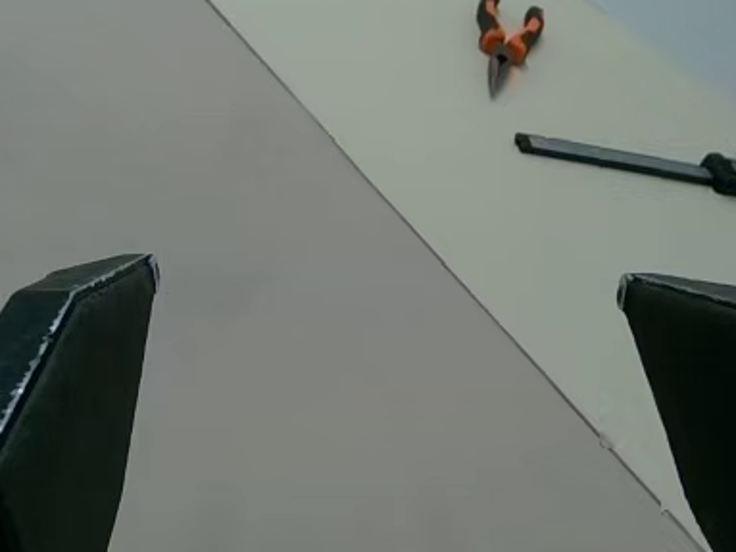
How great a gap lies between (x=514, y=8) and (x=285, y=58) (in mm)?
256

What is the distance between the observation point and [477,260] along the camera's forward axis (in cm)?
39.6

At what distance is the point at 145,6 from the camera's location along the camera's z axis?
1.569 ft

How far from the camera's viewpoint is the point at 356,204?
396 mm

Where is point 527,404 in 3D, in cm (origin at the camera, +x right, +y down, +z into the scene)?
(6.9, 5.5, 33.8)

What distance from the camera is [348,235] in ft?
1.237

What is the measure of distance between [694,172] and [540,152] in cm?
11.9

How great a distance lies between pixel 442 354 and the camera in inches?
13.46

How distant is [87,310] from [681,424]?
0.069m

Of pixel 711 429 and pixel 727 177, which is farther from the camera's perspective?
pixel 727 177

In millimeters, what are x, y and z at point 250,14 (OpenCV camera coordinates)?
(-80, -179, 509)

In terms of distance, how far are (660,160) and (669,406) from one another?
464 millimetres

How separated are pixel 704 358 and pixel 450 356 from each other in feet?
0.848

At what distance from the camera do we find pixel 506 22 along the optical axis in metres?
0.615

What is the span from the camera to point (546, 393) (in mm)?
346

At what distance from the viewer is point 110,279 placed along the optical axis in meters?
0.086

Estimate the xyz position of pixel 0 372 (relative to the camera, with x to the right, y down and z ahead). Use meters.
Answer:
(-0.032, 0.008, 0.066)

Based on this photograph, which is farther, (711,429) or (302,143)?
(302,143)

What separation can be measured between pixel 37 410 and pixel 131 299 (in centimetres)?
3.2

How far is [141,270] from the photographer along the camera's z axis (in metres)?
0.099

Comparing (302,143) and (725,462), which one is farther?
(302,143)
